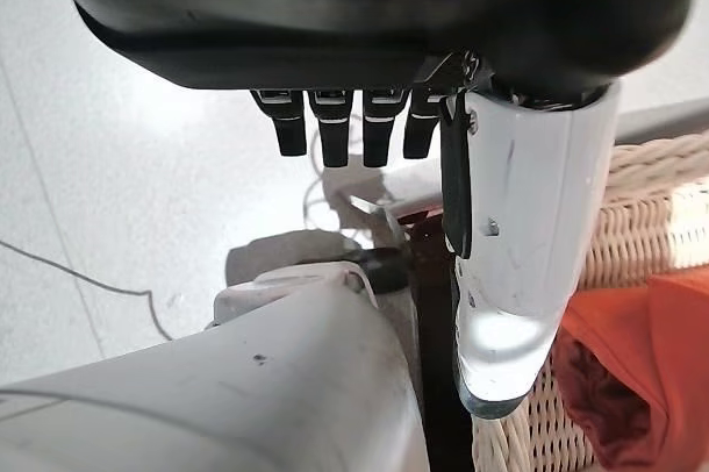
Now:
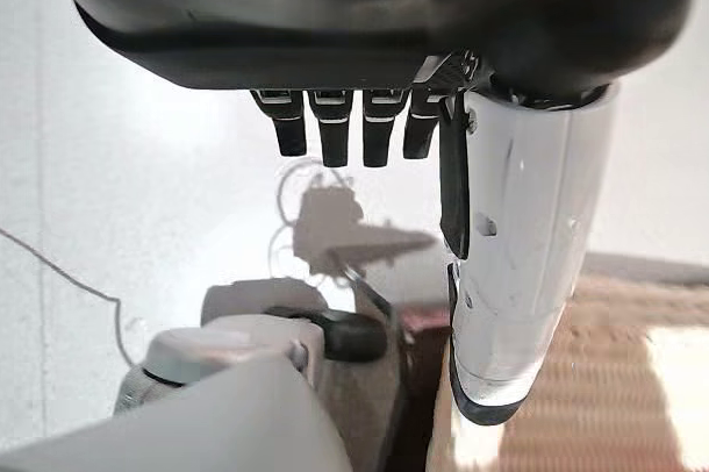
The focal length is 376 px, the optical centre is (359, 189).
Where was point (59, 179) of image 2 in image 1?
[63, 186]
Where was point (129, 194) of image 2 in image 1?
[132, 185]
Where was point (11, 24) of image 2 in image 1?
out of view
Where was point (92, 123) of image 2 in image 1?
[76, 125]
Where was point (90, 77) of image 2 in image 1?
[59, 80]
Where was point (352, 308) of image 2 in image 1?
[372, 245]
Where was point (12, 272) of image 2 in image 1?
[48, 282]
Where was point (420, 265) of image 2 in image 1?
[429, 186]
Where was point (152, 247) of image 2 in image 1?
[169, 228]
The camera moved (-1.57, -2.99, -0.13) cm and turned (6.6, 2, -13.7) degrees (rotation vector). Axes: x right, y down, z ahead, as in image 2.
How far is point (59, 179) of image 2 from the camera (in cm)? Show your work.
Same point in image 1: (63, 186)
Lens distortion: small
Without the rotation = (63, 186) rotated by (-6.6, -2, 13.7) degrees = (47, 156)
Disparity in y = 156 − 179 = -23 px
Pixels from centre = 156 − 189 = -33 px
Depth = (focal length × move down − pixels from centre × move ahead) ÷ disparity = (376 × (-2.99) − (-33) × (-0.13)) ÷ (-23) = (-1124.24 − 4.29) ÷ (-23) = -1128.53 ÷ (-23) = 49.1 cm
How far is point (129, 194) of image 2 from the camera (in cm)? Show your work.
Same point in image 1: (132, 185)
Lens distortion: small
Without the rotation = (132, 185) rotated by (-6.6, -2, 13.7) degrees = (117, 172)
Disparity in y = 172 − 194 = -22 px
Pixels from centre = 172 − 189 = -17 px
Depth = (focal length × move down − pixels from centre × move ahead) ÷ disparity = (376 × (-2.99) − (-17) × (-0.13)) ÷ (-22) = (-1124.24 − 2.21) ÷ (-22) = -1126.45 ÷ (-22) = 51.2 cm
